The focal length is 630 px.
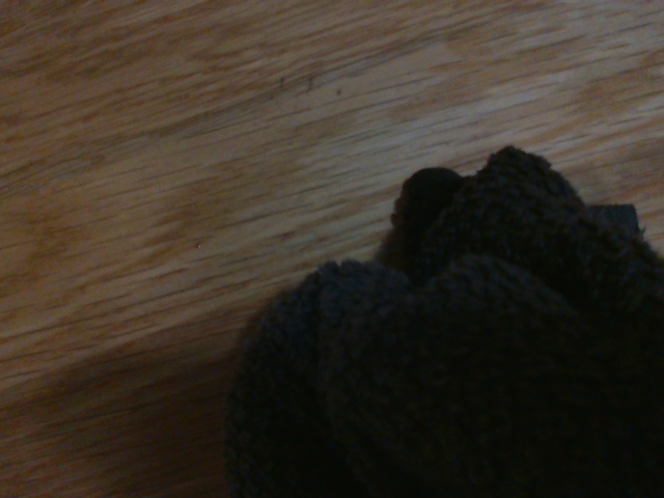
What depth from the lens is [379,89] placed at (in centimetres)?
16.2

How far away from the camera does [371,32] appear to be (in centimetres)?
16.4

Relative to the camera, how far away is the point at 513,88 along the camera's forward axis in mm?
160

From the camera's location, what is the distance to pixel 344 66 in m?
0.164

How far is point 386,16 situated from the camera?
16.5 centimetres

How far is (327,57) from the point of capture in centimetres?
16.4
